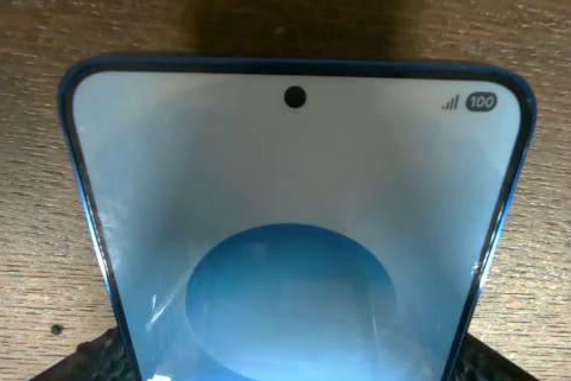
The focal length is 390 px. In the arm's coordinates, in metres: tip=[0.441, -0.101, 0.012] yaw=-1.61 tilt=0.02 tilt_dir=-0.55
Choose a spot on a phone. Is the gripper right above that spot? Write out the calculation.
Phone: pixel (297, 183)
Going straight down, the gripper lands at: (296, 350)
Error right in the image ≈ 0.000 m
Error up in the image ≈ 0.047 m
Image right, in the arm's axes = (cos(yaw), sin(yaw)) = (cos(-1.61), sin(-1.61)) = (-0.039, -0.999)
Image up, in the arm's axes = (-sin(yaw), cos(yaw)) = (0.999, -0.039)
Move = error right · image right + error up · image up = 0.000 · (-0.039, -0.999) + 0.047 · (0.999, -0.039) = (0.047, -0.002) m
Goal = tip + move = (0.441, -0.101) + (0.047, -0.002) = (0.488, -0.103) m
Length of the move = √(0.047² + (-0.002)²) = 0.047 m
Lined up (within 0.02 m)? 0.047 ≥ 0.02, so no
